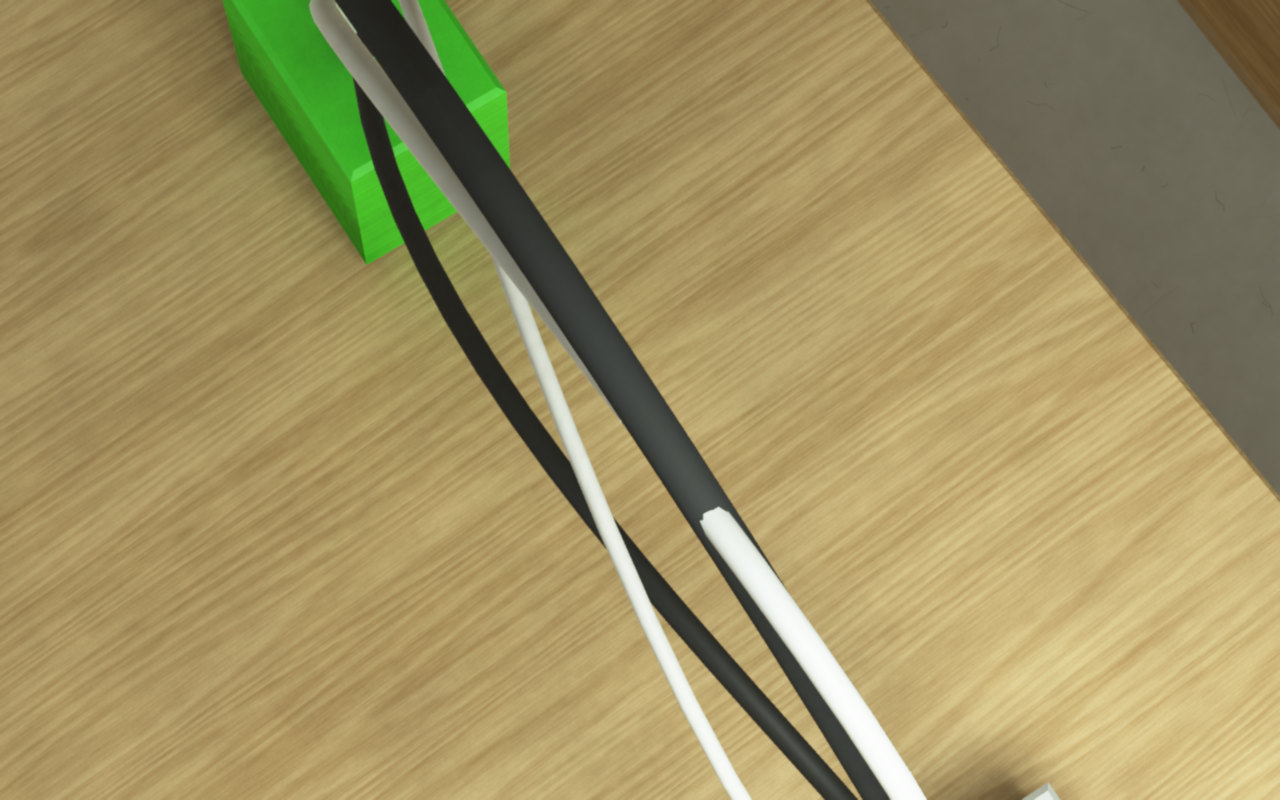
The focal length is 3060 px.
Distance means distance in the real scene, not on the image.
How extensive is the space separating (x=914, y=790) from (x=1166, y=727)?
259mm

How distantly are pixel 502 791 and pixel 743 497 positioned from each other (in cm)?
11.3

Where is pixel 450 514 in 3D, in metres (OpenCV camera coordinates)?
(-0.056, 0.034, 0.909)

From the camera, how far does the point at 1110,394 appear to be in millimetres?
925

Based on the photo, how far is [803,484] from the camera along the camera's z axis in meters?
0.91

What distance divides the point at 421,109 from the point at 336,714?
0.31 meters

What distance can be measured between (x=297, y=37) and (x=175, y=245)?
0.307 feet

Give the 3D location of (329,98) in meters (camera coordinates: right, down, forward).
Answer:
(-0.088, -0.085, 0.865)

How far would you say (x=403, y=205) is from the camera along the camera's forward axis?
805mm

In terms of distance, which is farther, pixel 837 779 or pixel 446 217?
pixel 446 217

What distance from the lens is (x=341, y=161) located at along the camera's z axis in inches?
33.90

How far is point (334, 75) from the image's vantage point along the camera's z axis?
2.845ft

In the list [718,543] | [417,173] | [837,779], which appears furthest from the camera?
[417,173]

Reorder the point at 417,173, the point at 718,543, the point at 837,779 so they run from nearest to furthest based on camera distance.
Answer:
the point at 718,543, the point at 837,779, the point at 417,173

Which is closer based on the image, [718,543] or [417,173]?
[718,543]

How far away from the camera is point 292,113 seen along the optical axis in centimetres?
89.1

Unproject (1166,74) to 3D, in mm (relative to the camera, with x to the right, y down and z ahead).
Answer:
(277, -171, 1607)

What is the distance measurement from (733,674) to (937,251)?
0.786 feet

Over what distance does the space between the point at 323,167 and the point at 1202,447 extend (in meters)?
0.28

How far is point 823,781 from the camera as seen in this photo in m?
0.74

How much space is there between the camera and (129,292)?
926 millimetres

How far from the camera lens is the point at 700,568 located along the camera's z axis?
90.6cm
